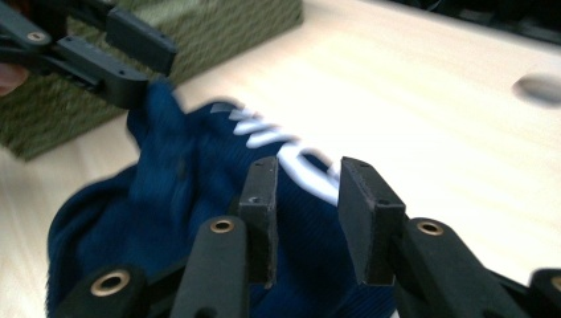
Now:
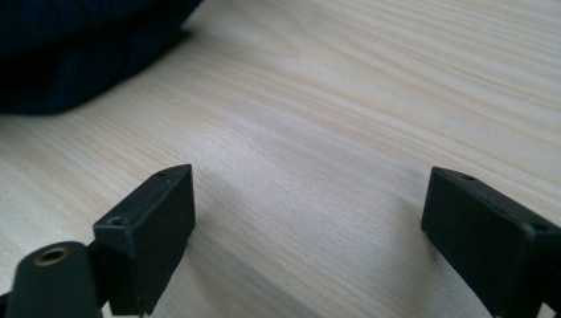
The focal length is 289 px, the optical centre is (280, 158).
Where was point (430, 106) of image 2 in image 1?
out of view
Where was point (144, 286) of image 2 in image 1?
on the gripper
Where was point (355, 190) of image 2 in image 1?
out of view
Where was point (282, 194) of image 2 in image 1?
out of view
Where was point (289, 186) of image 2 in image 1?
out of view
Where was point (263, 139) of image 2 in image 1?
out of view
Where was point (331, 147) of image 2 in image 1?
out of view
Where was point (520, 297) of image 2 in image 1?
on the gripper
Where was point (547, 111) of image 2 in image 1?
out of view
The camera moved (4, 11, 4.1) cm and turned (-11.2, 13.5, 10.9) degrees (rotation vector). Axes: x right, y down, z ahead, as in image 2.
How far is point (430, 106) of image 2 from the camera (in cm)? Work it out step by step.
Same point in image 1: out of view, so can't triangulate
Estimated depth ≈ 13.0 cm
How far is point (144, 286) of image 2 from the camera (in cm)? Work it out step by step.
Same point in image 1: it moves with the camera, so can't triangulate
Estimated depth ≈ 6.1 cm
